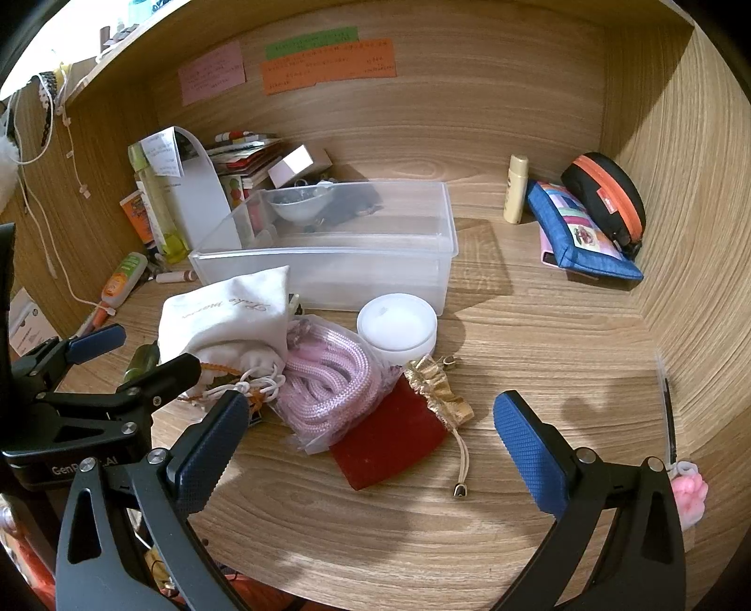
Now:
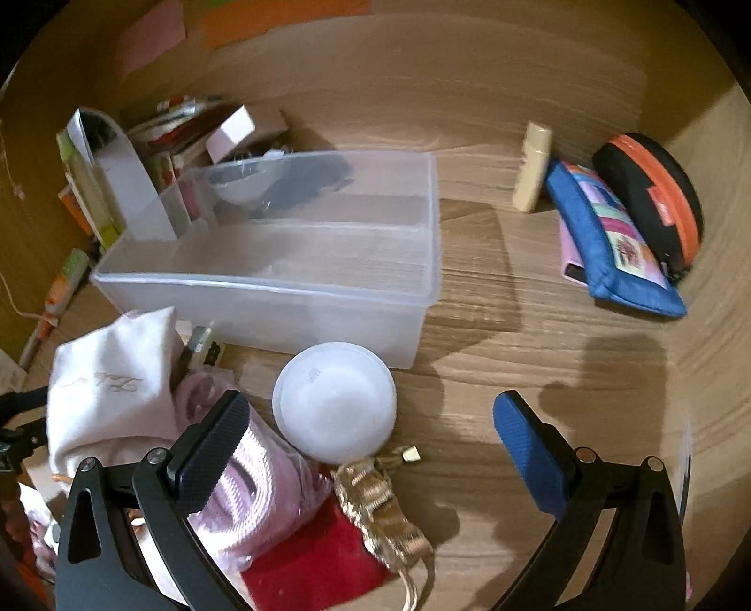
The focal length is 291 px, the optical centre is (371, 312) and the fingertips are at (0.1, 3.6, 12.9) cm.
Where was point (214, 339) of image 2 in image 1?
[300, 301]
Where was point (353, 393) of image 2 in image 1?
[409, 319]
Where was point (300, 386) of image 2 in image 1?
[374, 317]
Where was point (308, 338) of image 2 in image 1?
[370, 295]
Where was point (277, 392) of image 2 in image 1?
[359, 322]
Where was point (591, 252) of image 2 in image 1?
[556, 237]
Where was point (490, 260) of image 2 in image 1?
[488, 254]
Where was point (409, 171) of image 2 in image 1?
[427, 198]
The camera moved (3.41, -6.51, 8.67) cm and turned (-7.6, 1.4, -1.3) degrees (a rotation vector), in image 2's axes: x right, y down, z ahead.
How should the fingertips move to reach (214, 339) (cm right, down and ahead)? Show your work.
Match in image 1: (300, 301)
Lens distortion: too large to triangulate
Depth by eye ≈ 18.4 cm
Right of the camera ≈ -11.1 cm
Down from the camera ≈ 1.9 cm
Offset = (right, down, depth) − fingertips = (-11.1, 1.9, 18.4) − (0.1, 3.6, 12.9) = (-11.2, -1.7, 5.5) cm
Is that point where the fingertips would close? no
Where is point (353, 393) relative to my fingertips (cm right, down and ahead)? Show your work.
Match in image 1: (409, 319)
Lens distortion: small
Without the rotation = (409, 319) rotated by (7.6, -1.4, 1.3) degrees = (402, 281)
Disparity in y = 281 − 393 = -112 px
Pixels from centre = 281 − 312 = -31 px
Depth = (focal length × move down − pixels from centre × move ahead) ÷ disparity = (291 × (-6.51) − (-31) × 8.67) ÷ (-112) = (-1894.41 − (-268.77)) ÷ (-112) = -1625.64 ÷ (-112) = 14.5 cm
Right of the camera ≈ -0.9 cm
Down from the camera ≈ 4.2 cm
Offset = (right, down, depth) − fingertips = (-0.9, 4.2, 14.5) − (0.1, 3.6, 12.9) = (-1.0, 0.6, 1.6) cm
Is that point where the fingertips would close? maybe
